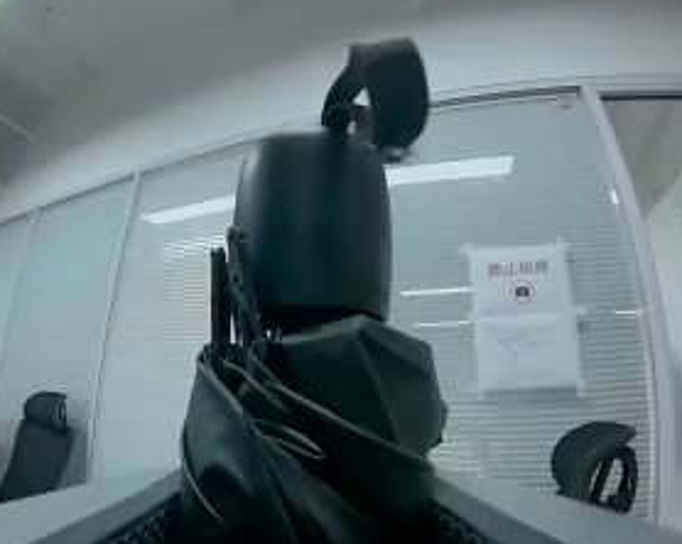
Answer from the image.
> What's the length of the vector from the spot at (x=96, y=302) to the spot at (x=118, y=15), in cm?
About 199.2 cm.
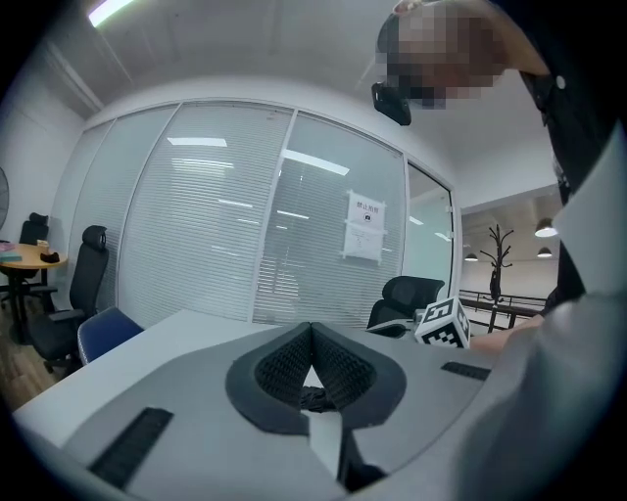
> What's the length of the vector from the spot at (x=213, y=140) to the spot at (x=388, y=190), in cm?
About 139.7 cm.
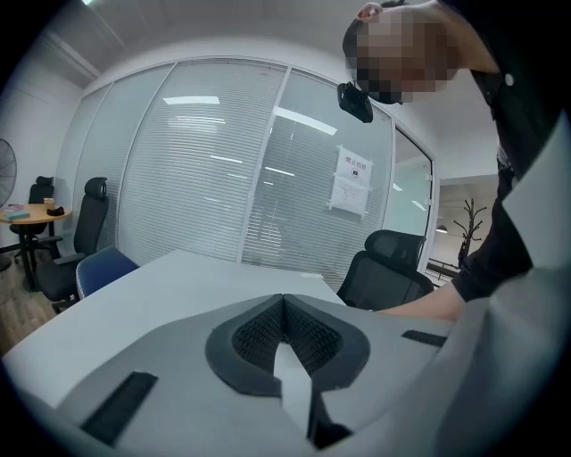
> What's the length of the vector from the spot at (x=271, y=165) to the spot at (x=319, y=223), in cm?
About 50.2 cm.
